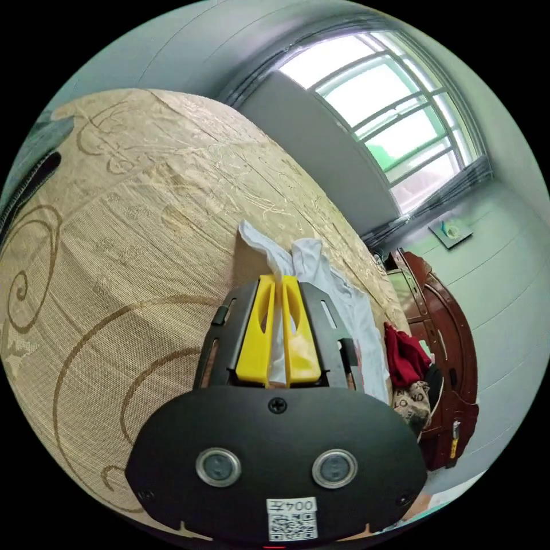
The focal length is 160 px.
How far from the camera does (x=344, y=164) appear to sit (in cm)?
147.3

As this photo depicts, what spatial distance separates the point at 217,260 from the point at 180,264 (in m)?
0.057

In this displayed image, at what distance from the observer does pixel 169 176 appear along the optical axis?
21.8 centimetres

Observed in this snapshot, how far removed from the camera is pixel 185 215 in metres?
0.221

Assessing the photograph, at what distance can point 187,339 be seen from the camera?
158 mm

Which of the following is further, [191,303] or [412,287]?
[412,287]

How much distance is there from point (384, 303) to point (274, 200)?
41.14 inches

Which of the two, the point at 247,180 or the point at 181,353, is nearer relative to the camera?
the point at 181,353

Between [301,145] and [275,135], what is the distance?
303mm

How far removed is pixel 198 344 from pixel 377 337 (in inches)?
25.36

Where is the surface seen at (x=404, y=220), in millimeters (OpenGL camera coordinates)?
(1809, 839, -1756)

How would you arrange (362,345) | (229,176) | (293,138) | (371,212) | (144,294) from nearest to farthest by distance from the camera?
1. (144,294)
2. (229,176)
3. (362,345)
4. (293,138)
5. (371,212)

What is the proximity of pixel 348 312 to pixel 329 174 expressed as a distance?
5.828ft

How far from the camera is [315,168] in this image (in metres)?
1.547

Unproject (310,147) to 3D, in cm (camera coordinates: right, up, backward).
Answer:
(36.7, 144.2, -138.6)

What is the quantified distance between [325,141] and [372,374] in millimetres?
2037

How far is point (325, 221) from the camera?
0.767 metres

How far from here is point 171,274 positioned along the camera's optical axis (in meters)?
0.175

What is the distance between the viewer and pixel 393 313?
45.35 inches

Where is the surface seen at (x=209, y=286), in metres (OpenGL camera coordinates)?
(-0.090, -0.009, -0.207)

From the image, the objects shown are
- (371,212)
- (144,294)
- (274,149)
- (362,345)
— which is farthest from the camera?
(371,212)

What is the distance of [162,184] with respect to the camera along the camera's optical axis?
0.204m

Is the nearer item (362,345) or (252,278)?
(252,278)
